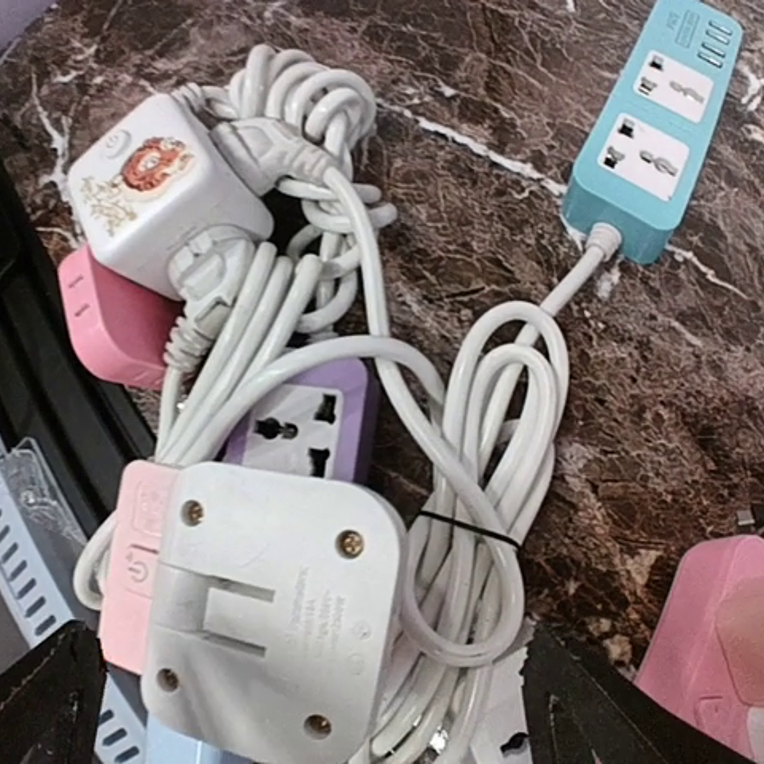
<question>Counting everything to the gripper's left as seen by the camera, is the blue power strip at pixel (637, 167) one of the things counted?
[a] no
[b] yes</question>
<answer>a</answer>
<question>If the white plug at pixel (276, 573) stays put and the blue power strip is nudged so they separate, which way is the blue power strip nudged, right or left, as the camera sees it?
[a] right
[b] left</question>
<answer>a</answer>
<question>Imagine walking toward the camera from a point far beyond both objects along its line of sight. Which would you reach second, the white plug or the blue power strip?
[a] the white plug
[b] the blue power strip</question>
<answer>a</answer>
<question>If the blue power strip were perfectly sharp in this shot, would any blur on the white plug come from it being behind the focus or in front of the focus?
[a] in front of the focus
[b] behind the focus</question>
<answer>a</answer>
